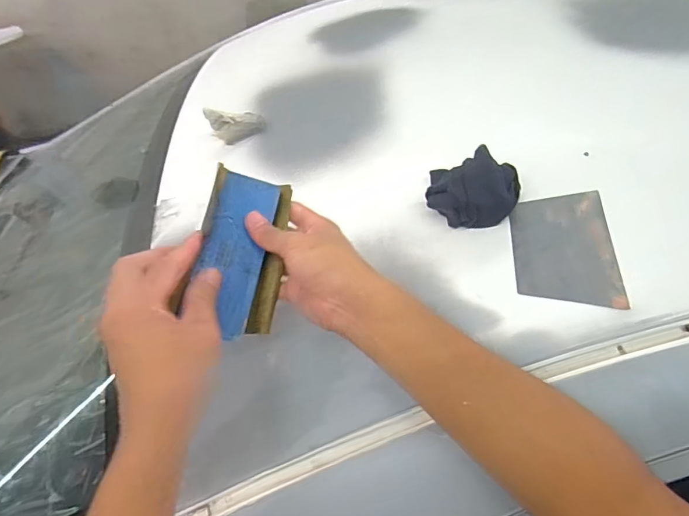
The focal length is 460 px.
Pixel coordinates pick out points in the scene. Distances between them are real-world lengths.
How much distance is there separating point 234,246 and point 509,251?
0.264 metres

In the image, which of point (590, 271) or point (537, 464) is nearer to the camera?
point (537, 464)

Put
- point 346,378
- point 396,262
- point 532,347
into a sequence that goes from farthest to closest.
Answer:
point 396,262
point 346,378
point 532,347

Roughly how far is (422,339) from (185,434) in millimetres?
173

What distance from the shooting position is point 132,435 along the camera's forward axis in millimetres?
306

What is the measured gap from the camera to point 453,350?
32.4cm

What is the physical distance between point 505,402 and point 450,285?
15.4cm

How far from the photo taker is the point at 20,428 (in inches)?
22.09

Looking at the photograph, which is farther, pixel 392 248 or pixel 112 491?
pixel 392 248

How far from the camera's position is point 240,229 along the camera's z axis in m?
0.415

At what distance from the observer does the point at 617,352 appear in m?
0.382

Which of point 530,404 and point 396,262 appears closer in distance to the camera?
point 530,404

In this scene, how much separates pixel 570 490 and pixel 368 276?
19.8 centimetres

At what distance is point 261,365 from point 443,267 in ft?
0.659

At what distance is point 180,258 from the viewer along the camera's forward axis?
361 millimetres

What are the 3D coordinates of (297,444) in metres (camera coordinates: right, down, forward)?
(-0.038, 0.164, 0.412)

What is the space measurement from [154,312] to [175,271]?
0.112ft

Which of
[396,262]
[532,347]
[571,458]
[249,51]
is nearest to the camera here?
[571,458]

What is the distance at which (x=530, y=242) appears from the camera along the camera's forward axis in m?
0.447

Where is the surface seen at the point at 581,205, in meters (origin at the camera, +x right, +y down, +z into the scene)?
(0.251, -0.056, 0.454)

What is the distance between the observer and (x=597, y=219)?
44.0cm

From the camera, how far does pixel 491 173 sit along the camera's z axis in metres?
0.453

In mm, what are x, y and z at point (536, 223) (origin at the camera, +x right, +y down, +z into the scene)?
(202, -36, 456)
